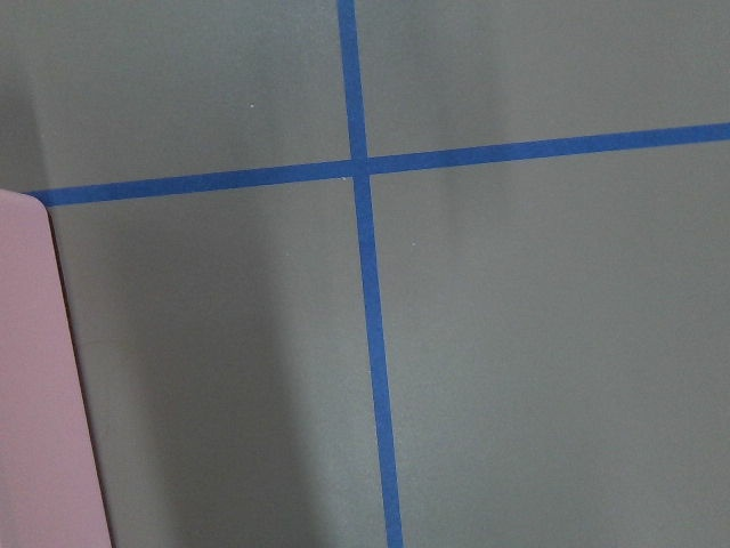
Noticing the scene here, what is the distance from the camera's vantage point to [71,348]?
1.030 ft

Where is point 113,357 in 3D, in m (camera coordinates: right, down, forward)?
(-0.154, 0.052, 0.321)

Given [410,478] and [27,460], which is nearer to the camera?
[27,460]

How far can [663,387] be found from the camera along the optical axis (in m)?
0.328

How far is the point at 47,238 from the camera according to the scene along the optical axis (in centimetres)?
30.5

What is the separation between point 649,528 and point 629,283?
0.160 meters

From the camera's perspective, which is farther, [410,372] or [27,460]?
[410,372]

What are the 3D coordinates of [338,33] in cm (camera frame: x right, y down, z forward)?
(-1.6, -13.7, 30.4)

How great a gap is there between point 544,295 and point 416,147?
11.8cm

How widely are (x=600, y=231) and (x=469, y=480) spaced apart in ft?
0.571

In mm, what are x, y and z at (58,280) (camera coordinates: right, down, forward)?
(-182, 5, 312)

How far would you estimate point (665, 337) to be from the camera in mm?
325

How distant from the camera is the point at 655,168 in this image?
12.34 inches

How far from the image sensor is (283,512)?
13.12 inches

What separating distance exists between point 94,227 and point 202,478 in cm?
16.8

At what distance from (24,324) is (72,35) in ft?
0.547

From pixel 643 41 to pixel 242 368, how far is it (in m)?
0.306

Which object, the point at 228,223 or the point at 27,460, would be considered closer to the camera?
the point at 27,460

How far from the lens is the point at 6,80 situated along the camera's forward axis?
0.305m

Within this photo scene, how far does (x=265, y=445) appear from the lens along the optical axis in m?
0.329

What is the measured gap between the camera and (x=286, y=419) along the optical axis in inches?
12.88
